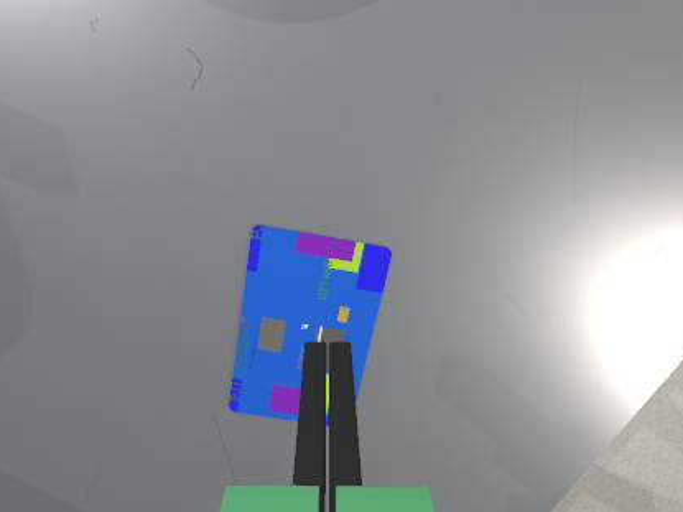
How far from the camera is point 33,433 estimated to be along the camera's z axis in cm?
19.9

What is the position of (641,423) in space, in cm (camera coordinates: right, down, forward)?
(72.1, 40.6, 111.9)

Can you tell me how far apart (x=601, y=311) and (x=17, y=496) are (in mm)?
277

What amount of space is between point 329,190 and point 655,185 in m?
0.118

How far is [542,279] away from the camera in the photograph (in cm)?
18.2

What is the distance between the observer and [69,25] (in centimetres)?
14.8

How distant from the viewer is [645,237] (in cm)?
17.8

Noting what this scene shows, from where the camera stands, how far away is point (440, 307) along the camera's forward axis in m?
0.185

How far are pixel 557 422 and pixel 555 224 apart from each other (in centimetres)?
9.2

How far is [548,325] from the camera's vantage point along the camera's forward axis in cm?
18.9

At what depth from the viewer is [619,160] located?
0.168m

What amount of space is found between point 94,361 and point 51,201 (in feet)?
0.224

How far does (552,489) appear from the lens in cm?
21.7

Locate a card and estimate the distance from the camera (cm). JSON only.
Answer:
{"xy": [302, 308], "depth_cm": 18.2}

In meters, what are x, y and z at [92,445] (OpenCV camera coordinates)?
(-0.113, 0.086, 0.202)
